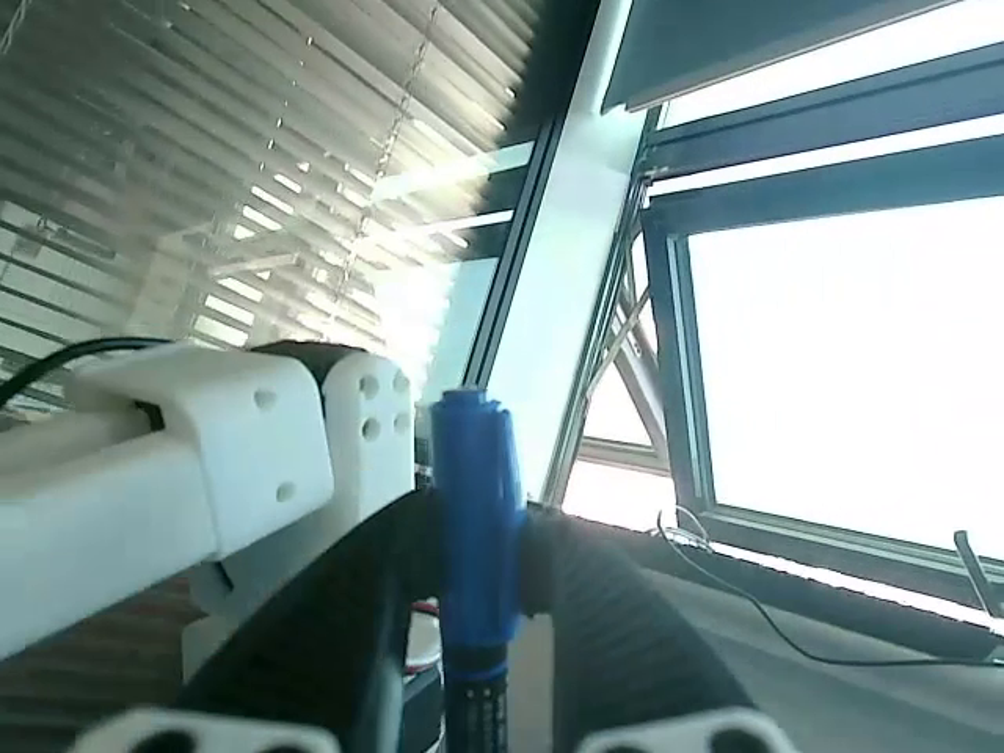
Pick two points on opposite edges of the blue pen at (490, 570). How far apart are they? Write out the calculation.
Actual size: about 1.3 cm
Edge pixels: (442, 572), (519, 569)
Size in the image = sqrt((519 - 442)^2 + (572 - 569)^2) = 77 px
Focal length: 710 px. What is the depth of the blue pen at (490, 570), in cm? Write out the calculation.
Depth = focal length * actual size / size in the image = 710 * 1.3 / 77 = 12.0 cm
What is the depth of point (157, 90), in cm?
58.7
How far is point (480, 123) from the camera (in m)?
0.794
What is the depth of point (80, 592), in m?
0.119
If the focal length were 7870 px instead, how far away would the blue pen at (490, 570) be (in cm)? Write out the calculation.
Depth = focal length * actual size / size in the image = 7870 * 1.3 / 77 = 132.9 cm
